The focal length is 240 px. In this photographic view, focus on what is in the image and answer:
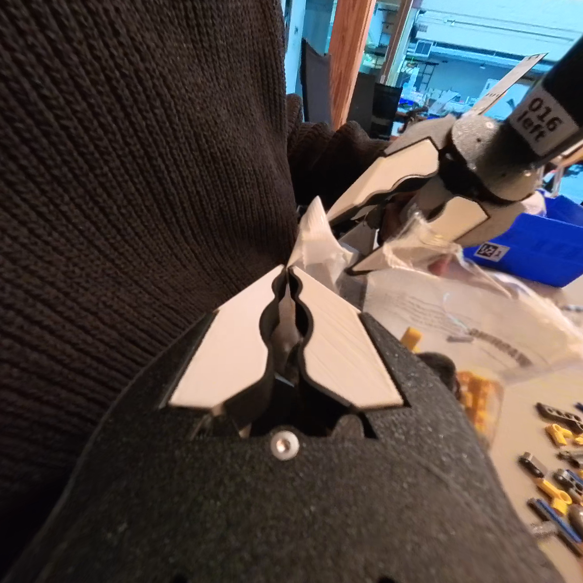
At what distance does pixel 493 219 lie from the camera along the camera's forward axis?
167 mm

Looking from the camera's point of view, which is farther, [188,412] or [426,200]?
[426,200]

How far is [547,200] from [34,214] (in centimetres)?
77.0

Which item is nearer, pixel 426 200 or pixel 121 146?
pixel 121 146

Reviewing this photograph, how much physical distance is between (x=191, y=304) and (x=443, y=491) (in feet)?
0.449

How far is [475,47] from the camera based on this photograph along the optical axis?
15.146 ft

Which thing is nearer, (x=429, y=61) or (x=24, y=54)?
(x=24, y=54)

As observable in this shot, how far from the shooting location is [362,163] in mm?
284

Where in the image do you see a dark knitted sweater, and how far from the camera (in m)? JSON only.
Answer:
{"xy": [126, 189], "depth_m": 0.111}

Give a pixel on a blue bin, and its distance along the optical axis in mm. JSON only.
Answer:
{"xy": [536, 249], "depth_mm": 390}

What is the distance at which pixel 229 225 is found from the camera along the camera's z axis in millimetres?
171

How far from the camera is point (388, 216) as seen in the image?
0.238 m

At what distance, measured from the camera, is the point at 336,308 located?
3.90 inches

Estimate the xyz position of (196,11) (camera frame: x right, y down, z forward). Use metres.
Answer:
(-0.050, -0.147, 0.128)

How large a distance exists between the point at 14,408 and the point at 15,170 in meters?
0.078

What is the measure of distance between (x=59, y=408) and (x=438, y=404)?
12.9cm

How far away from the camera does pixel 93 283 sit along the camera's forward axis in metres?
0.102

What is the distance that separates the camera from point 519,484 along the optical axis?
185 mm

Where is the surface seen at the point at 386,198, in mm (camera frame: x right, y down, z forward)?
(65, -63, 167)
